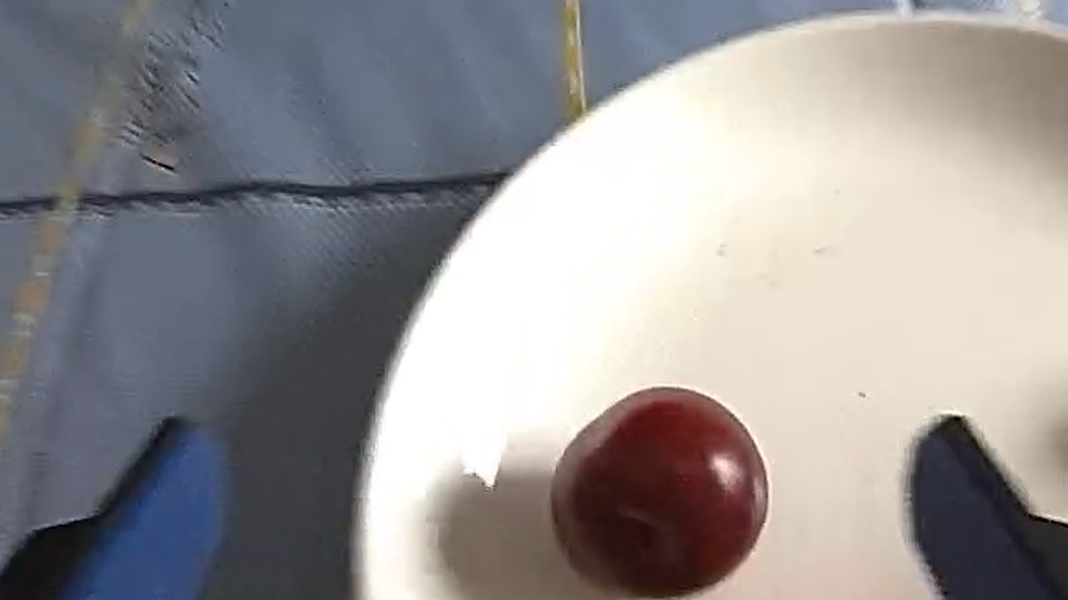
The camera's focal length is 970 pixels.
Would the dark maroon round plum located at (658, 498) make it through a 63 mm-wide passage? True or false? true
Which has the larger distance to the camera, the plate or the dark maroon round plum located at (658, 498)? the plate
